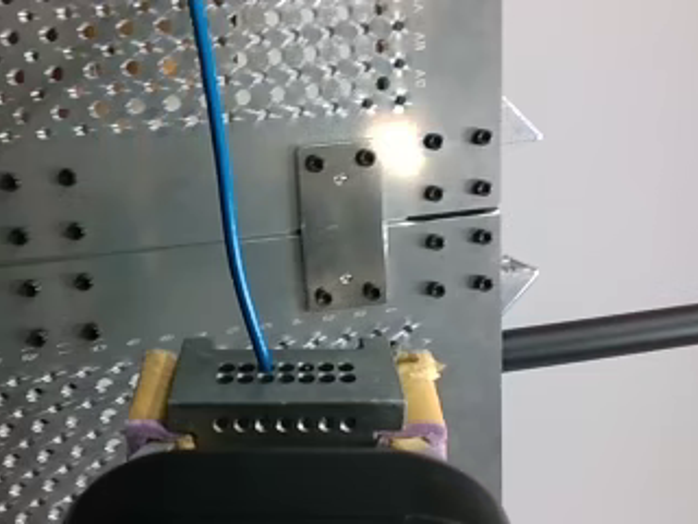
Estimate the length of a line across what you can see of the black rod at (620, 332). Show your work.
True size: about 2.8 cm
Edge pixels: (618, 314), (624, 353)
Apparent size = sqrt((624 - 618)^2 + (353 - 314)^2) = 39 px
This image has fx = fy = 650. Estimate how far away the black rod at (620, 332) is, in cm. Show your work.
Distance from the camera = focal length * true size / apparent size = 650 * 2.8 / 39 = 46.7 cm
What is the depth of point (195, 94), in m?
0.368
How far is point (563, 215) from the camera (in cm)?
46.2
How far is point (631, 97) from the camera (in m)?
0.442
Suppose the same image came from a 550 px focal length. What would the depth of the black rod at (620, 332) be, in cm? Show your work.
Distance from the camera = focal length * true size / apparent size = 550 * 2.8 / 39 = 39.5 cm
